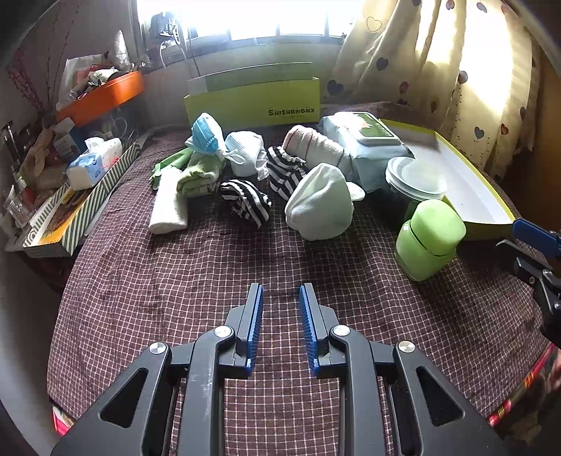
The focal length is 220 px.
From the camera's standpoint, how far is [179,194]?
245 mm

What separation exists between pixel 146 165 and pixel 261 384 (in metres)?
0.396

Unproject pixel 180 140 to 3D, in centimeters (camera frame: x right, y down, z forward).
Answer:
(-21.2, -20.4, 39.8)

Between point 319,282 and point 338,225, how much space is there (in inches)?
2.20

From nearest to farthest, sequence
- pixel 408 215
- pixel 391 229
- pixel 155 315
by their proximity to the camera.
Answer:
pixel 155 315, pixel 408 215, pixel 391 229

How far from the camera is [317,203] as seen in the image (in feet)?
0.582

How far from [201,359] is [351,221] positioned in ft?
0.653

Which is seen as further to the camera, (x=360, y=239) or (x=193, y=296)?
(x=360, y=239)

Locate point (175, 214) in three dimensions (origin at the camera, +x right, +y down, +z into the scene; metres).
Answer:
(-0.119, -0.024, 0.227)

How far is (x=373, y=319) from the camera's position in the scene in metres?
0.154

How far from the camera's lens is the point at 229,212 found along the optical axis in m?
0.240

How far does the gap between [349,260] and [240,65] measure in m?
0.601

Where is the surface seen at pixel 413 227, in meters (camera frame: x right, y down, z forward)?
(0.113, -0.007, 0.156)

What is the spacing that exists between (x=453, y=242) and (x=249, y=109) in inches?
15.82

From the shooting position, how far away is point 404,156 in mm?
214

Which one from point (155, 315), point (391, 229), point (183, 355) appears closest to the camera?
point (183, 355)

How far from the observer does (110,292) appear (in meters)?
0.175

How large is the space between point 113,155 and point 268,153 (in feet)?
1.373

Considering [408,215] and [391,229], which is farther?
[391,229]

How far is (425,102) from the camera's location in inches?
20.14

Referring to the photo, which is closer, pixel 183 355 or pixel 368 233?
pixel 183 355

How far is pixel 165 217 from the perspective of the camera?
220 mm

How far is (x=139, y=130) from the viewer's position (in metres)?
0.513
